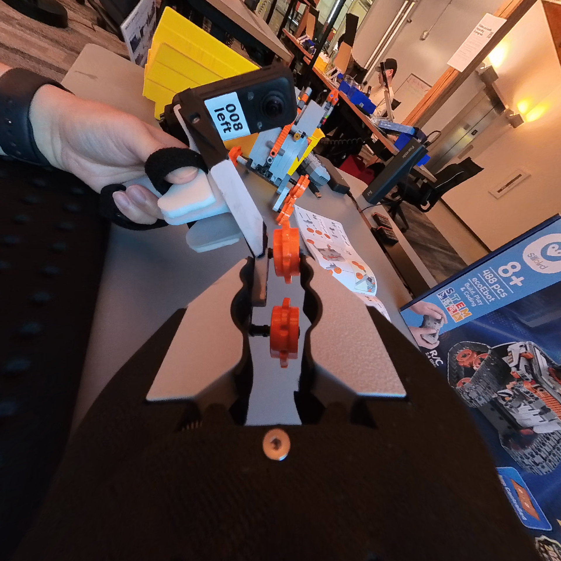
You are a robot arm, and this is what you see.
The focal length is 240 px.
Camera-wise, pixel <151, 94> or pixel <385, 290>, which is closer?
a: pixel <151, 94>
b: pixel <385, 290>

a: pixel <151, 94>

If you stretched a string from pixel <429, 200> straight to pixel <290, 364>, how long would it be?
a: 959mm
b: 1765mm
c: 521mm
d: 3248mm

d: 3248mm

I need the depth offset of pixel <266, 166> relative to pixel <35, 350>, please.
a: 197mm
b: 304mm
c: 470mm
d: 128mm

a: 197mm

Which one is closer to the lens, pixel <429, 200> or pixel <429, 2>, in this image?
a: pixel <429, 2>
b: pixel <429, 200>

b: pixel <429, 200>

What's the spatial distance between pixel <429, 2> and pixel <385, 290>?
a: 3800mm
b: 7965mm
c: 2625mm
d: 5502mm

b: 7965mm

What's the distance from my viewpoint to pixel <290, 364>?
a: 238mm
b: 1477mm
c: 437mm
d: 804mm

a: 238mm

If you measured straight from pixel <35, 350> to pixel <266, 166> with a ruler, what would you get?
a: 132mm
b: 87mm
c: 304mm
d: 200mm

c: 304mm

